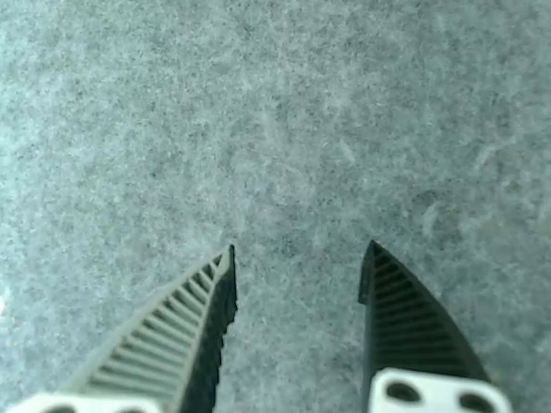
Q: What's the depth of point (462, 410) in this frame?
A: 2.8 inches
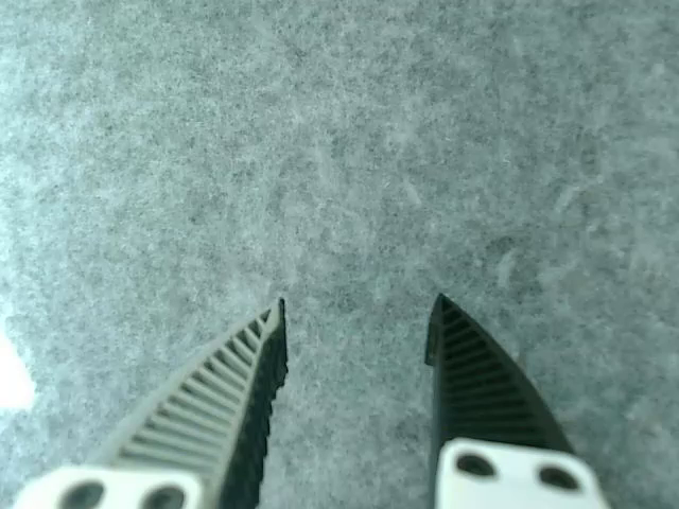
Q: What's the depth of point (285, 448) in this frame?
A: 5.9 inches
